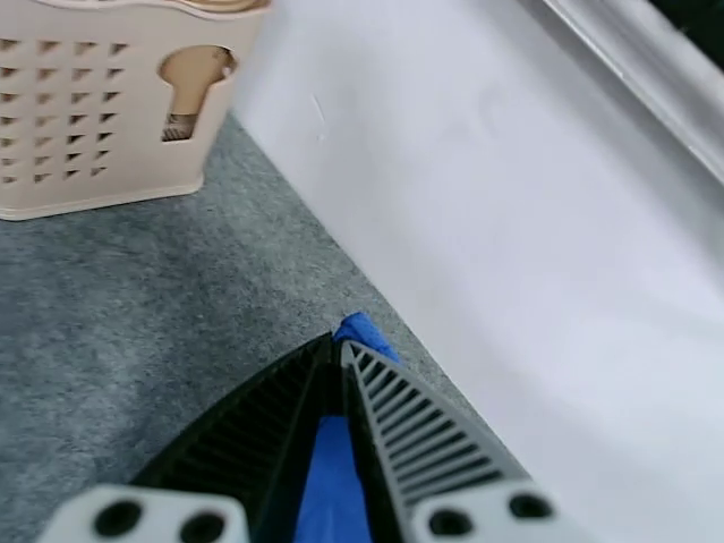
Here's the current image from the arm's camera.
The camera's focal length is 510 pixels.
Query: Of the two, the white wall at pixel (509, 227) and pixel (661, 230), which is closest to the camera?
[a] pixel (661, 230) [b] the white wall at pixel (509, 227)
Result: a
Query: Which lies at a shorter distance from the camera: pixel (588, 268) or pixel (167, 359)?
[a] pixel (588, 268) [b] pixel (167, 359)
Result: b
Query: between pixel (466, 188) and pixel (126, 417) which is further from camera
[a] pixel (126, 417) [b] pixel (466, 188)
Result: b
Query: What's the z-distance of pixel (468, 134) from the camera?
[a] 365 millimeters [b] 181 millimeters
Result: a
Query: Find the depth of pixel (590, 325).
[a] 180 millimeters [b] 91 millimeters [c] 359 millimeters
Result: c
